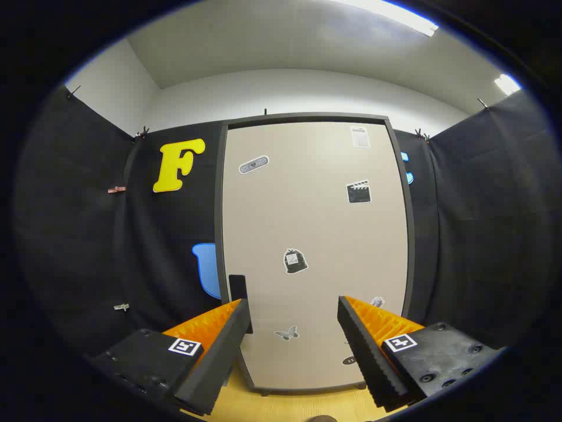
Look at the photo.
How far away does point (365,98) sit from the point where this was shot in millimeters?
~1057 millimetres

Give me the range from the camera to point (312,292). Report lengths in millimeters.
~315 millimetres

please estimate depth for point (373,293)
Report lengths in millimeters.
~297 millimetres

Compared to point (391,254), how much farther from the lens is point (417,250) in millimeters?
~500 millimetres

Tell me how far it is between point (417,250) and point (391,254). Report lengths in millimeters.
~729 millimetres

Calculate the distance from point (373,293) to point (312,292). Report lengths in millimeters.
~118 millimetres

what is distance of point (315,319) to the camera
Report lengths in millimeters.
~304 millimetres

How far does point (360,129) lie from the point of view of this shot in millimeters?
~359 millimetres

